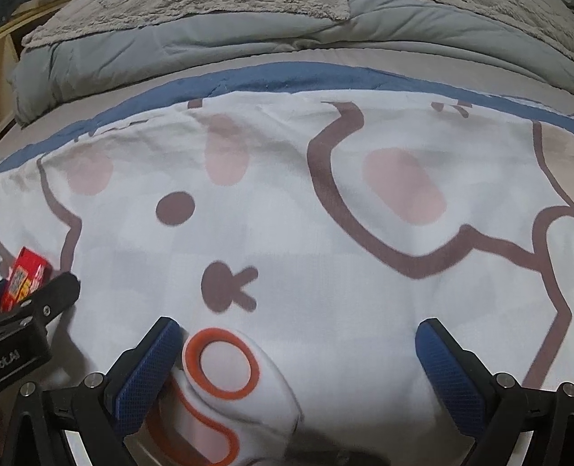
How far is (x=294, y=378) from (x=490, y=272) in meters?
0.100

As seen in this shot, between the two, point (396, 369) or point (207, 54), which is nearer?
point (396, 369)

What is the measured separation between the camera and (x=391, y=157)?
0.141 m

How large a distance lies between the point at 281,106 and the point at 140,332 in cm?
14.8

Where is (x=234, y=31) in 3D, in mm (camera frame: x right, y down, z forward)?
(-88, -322, 351)

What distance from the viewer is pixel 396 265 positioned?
112 mm

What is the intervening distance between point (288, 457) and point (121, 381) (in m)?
0.061

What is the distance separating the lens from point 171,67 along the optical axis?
368mm

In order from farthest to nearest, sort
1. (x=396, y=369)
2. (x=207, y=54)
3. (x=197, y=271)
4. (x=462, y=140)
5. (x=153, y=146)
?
(x=207, y=54), (x=153, y=146), (x=462, y=140), (x=197, y=271), (x=396, y=369)

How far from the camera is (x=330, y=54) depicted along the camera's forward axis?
0.357 metres

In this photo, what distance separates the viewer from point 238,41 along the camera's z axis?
1.185 ft

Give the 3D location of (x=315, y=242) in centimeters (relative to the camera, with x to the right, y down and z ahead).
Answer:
(1.3, 0.4, 12.2)

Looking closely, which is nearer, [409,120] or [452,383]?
[452,383]

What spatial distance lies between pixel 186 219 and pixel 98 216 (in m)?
0.071

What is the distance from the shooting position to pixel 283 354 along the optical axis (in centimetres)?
9.5

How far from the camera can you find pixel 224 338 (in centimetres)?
10.0

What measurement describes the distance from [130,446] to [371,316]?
115 millimetres

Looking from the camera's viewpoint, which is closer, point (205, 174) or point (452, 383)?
point (452, 383)

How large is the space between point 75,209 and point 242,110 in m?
0.139

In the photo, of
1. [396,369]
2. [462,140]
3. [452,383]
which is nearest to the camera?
[452,383]

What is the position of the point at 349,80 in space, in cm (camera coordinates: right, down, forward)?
(5.1, -12.8, 20.2)

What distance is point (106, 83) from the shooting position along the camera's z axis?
1.208ft

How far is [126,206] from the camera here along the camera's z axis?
0.492 feet
